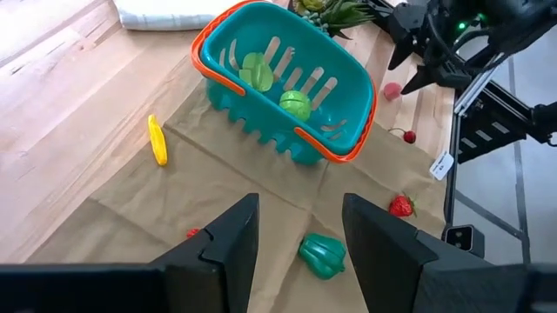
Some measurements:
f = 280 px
Input: Is it accurate to tell a viewer of this photo that the red toy strawberry at (401,207) sits on the left side of the light green vegetable at (256,72)?
Output: no
Input: Suppose the red toy strawberry at (401,207) and the light green vegetable at (256,72) swapped spots. In the image, which side of the red toy strawberry at (401,207) would the light green vegetable at (256,72) then be on: right or left?
Output: right
